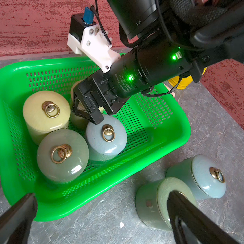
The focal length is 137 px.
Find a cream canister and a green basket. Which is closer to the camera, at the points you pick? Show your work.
Cream canister: pixel (47, 112), depth ≈ 23.2 cm
Green basket: pixel (9, 69), depth ≈ 25.6 cm
Compare the depths: 23.2 < 25.6
Answer: cream canister
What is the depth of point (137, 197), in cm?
29.2
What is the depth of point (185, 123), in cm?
31.8
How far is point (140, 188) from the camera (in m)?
0.303
